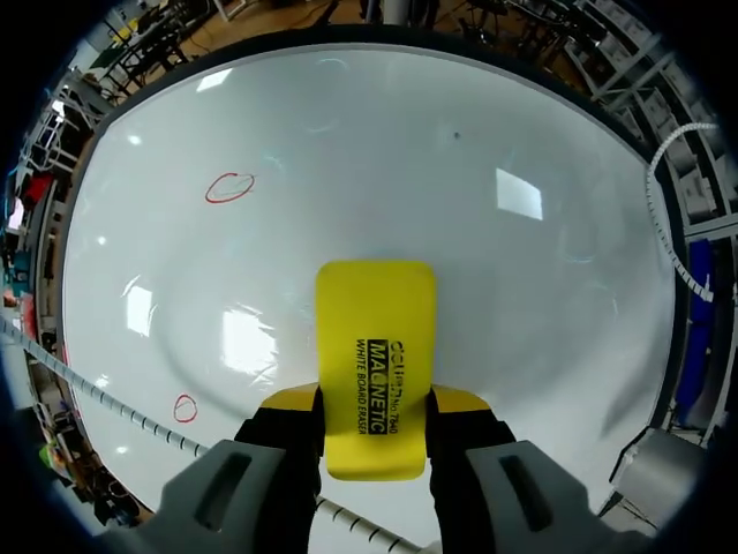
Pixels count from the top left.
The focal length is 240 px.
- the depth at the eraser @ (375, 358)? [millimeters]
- Approx. 88 mm
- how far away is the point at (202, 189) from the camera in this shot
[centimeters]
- Approx. 12.7 cm
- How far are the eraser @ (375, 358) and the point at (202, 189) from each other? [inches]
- Approx. 6.1 in
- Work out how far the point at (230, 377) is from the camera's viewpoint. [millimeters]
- Approx. 120 mm
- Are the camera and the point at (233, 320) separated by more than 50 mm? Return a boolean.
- True
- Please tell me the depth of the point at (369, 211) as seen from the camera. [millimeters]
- Approx. 126 mm
